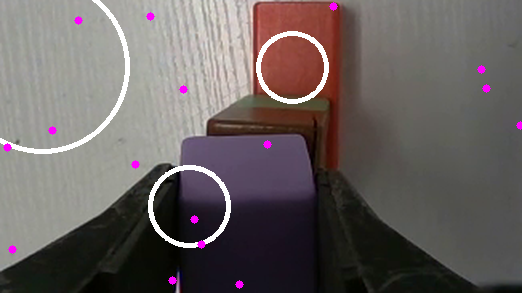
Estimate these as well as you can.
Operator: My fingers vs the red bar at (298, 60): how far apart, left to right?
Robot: 1.4cm right
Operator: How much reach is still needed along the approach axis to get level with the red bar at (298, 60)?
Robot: 6.9cm
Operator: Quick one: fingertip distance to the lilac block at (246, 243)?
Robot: 2.0cm
